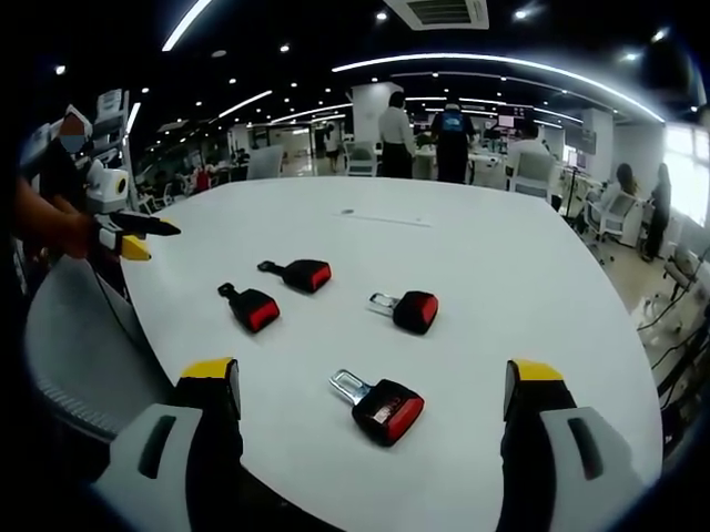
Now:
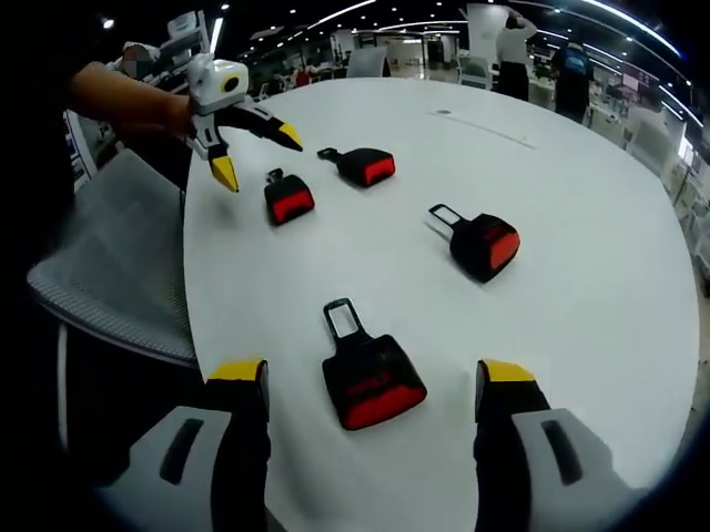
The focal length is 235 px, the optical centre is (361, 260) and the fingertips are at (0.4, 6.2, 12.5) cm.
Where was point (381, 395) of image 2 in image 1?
[399, 409]
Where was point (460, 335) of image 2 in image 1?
[423, 369]
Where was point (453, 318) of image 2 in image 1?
[413, 361]
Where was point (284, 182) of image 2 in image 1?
[247, 296]
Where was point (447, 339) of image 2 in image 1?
[416, 375]
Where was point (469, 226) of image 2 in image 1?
[402, 301]
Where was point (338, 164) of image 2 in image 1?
[284, 276]
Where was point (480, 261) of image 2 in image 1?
[418, 320]
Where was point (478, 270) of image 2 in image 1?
[418, 327]
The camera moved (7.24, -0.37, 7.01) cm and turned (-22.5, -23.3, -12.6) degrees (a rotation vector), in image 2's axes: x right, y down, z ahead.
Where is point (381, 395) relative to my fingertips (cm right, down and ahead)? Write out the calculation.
Match in image 1: (399, 409)
Lens distortion: significant, but it mostly cancels in the depth
Without the rotation = (399, 409) rotated by (22.5, 23.3, 12.6) degrees = (470, 325)
Shift in x = 470 − 381 = 89 px
Pixels from centre = 470 − 361 = 109 px
Depth = (focal length × move right − pixels from centre × move ahead) ÷ shift = (235 × 7.24 − 109 × 7.01) ÷ 89 = (1701.4 − 764.09) ÷ 89 = 937.31 ÷ 89 = 10.5 cm
Right of the camera ≈ 1.0 cm
Down from the camera ≈ 6.8 cm
Offset = (right, down, depth) − fingertips = (1.0, 6.8, 10.5) − (0.4, 6.2, 12.5) = (0.6, 0.6, -2.0) cm
Between the fingers? yes
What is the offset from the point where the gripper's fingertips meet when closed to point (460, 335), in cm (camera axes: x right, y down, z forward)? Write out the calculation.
Match in image 1: (423, 369)
Lens distortion: too large to triangulate
Depth ≈ 14.7 cm
Right of the camera ≈ 6.9 cm
Down from the camera ≈ 5.2 cm
Offset = (right, down, depth) − fingertips = (6.9, 5.2, 14.7) − (0.4, 6.2, 12.5) = (6.5, -1.0, 2.2) cm
Between the fingers? no
